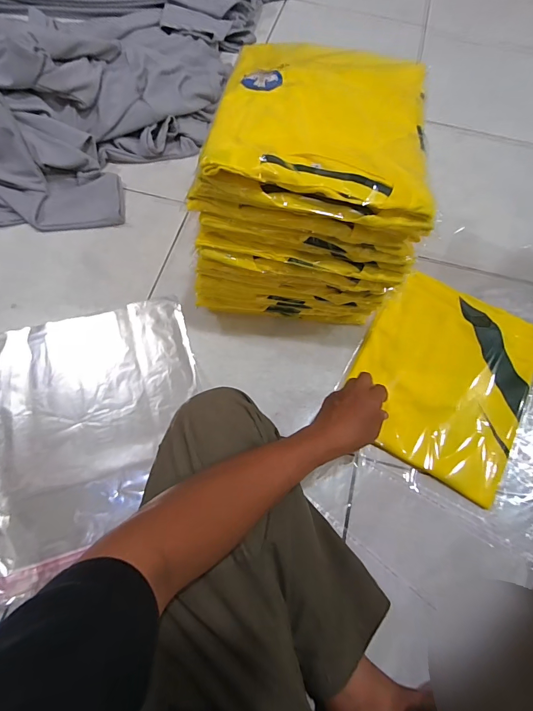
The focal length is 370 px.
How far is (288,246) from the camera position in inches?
18.43

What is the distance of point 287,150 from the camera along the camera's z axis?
1.386 feet

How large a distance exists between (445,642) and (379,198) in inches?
22.13

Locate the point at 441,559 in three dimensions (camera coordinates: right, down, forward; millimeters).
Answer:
(251, 290, 516)

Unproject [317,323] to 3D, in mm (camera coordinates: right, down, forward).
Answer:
(91, -57, 647)

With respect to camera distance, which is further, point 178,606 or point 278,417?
point 278,417

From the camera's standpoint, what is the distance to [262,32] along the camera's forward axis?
3.382ft

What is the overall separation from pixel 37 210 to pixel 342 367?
25.25 inches

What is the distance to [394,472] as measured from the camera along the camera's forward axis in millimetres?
554

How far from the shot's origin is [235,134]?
42.9 centimetres

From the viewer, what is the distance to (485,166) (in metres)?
0.797

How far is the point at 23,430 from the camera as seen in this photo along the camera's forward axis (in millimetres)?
586

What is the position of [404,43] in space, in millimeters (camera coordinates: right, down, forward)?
(395, -891, 1022)

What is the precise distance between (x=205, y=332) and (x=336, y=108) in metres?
0.378

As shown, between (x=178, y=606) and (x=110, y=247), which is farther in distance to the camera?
(x=110, y=247)

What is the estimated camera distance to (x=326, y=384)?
23.59 inches

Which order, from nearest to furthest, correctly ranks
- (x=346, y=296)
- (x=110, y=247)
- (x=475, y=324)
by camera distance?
(x=346, y=296) < (x=475, y=324) < (x=110, y=247)

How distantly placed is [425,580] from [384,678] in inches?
5.07

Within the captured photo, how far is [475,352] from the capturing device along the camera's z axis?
0.596 metres

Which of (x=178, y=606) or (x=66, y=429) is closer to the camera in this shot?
(x=178, y=606)

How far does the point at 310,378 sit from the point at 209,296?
8.09 inches

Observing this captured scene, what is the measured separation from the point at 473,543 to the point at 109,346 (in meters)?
0.636

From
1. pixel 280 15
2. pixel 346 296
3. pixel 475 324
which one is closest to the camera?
pixel 346 296
